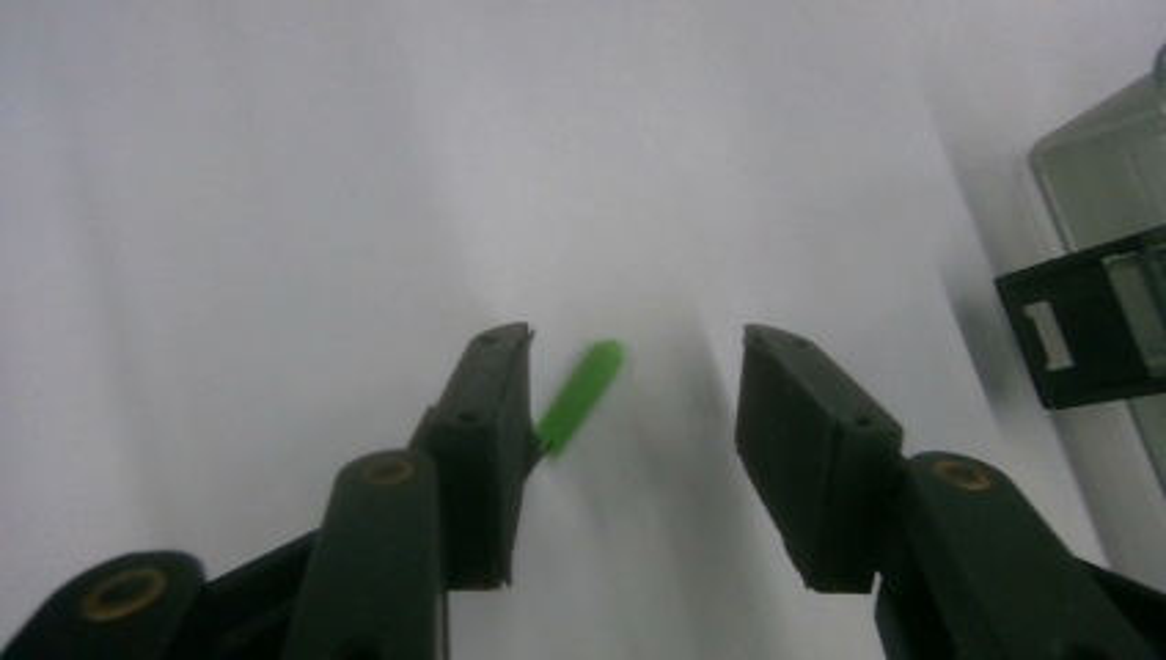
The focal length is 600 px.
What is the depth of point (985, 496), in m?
0.062
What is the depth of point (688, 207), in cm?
12.4
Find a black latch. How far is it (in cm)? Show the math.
Position in the image: (1087, 323)
Endpoints: (1078, 250), (1124, 397)
Span in pixels = sqrt((1124 - 1078)**2 + (397 - 250)**2) = 154 px
Physical span ~ 2.6 cm
Distance from the camera = focal length * physical span / span in pixels = 600 * 2.6 / 154 = 10.1 cm
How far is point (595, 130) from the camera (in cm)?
12.6
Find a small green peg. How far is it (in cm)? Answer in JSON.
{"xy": [581, 397], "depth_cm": 11.6}
